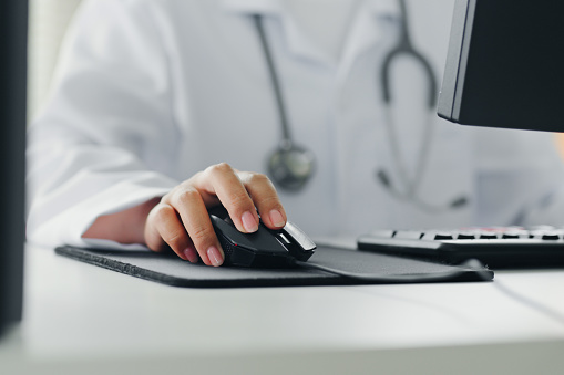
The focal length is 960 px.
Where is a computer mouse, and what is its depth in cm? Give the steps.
Position in the image: (260, 243)
Opposite edges: (215, 232), (313, 253)
Apparent size = sqrt((313 - 215)**2 + (253 - 232)**2) = 100 px
Physical size ~ 7.3 cm
Distance = focal length * physical size / apparent size = 960 * 7.3 / 100 = 70.1 cm
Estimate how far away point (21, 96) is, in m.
0.491
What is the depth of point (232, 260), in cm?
70.5
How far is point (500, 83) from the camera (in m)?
0.649
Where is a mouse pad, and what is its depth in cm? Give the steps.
Position in the image: (291, 275)
Opposite edges: (55, 249), (491, 272)
Apparent size = sqrt((491 - 55)**2 + (272 - 249)**2) = 437 px
Physical size ~ 31.3 cm
Distance = focal length * physical size / apparent size = 960 * 31.3 / 437 = 68.8 cm
